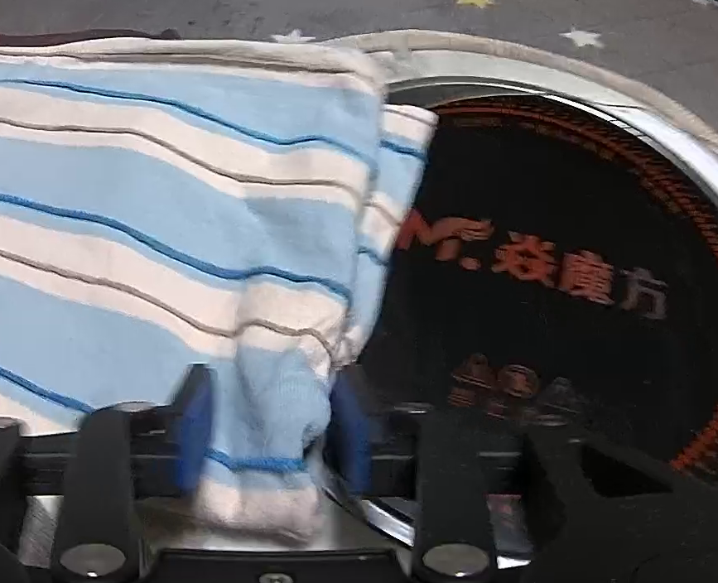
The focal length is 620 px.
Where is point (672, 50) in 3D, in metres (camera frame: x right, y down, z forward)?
(0.208, -0.148, 0.342)

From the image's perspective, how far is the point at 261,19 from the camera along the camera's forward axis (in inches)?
12.51

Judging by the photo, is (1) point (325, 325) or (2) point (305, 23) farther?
(2) point (305, 23)

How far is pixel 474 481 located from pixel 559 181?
0.210m

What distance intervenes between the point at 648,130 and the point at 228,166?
0.216 m

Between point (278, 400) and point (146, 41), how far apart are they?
0.204 metres

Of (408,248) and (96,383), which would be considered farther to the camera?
(408,248)

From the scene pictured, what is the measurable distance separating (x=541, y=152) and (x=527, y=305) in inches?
3.47

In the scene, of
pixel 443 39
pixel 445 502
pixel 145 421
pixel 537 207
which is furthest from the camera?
pixel 443 39

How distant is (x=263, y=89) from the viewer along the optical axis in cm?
23.9

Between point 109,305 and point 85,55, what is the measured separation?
166 millimetres

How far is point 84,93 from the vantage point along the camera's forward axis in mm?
230

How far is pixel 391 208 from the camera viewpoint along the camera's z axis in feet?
0.757

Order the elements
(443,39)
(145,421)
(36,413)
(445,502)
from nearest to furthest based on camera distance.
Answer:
(445,502), (145,421), (36,413), (443,39)

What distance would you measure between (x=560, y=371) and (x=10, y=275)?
18.0 cm

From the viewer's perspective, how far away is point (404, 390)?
19.5 cm

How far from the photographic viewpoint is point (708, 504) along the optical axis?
6.5 centimetres

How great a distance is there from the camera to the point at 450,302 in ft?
0.712

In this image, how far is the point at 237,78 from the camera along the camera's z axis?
242 mm

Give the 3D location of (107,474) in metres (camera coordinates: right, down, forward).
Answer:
(-0.032, 0.024, 0.073)

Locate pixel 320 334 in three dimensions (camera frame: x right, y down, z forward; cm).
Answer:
(-0.9, 1.1, 15.6)

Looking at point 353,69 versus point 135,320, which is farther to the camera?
point 353,69

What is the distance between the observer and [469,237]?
237 mm
